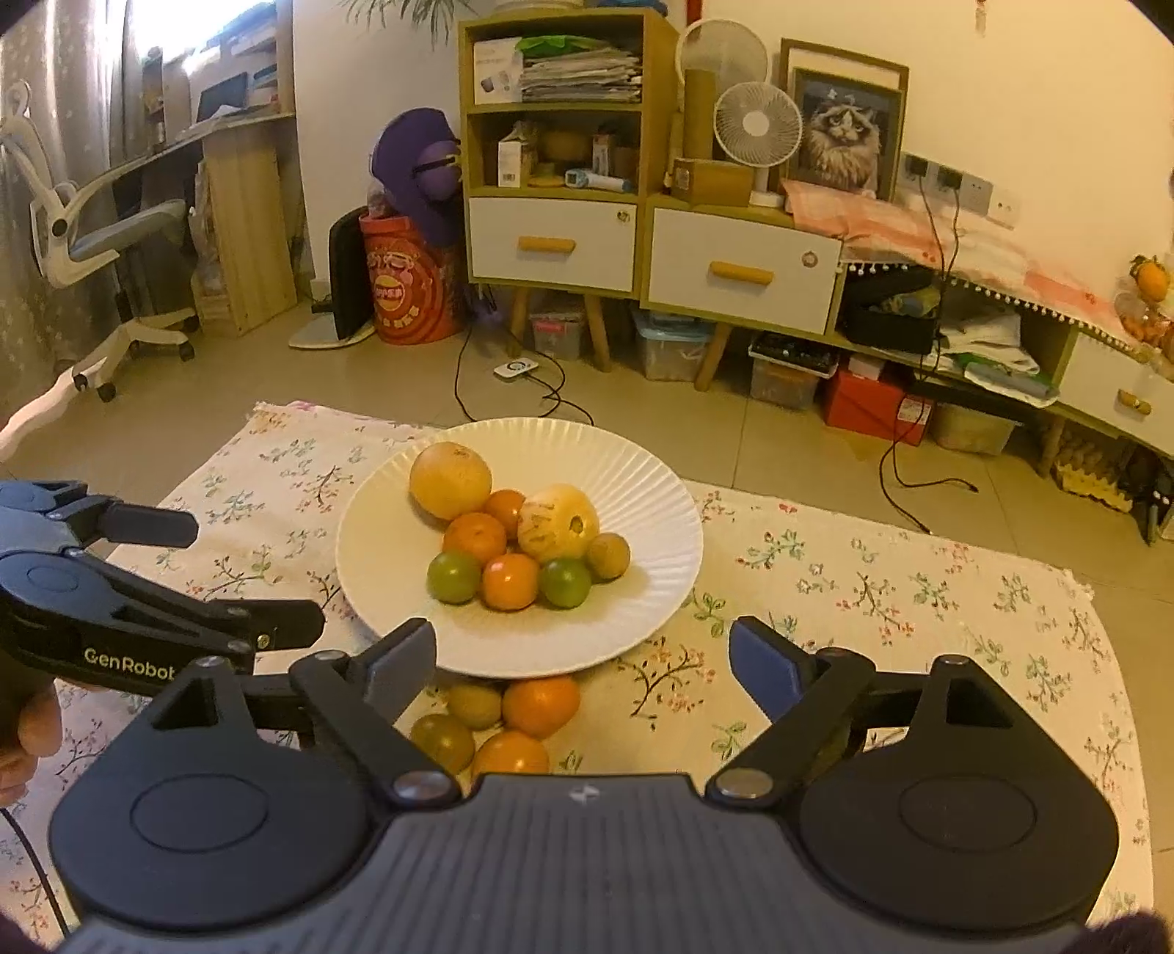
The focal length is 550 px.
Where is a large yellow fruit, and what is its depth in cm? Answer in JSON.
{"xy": [450, 481], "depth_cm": 31.9}
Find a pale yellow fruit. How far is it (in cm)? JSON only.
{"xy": [557, 523], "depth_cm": 30.5}
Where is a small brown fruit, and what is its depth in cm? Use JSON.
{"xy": [608, 555], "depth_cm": 29.8}
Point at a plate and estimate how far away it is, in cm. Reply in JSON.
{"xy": [382, 557], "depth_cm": 30.1}
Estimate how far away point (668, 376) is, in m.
1.188
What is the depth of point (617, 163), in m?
1.005
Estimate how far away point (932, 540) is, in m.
0.358
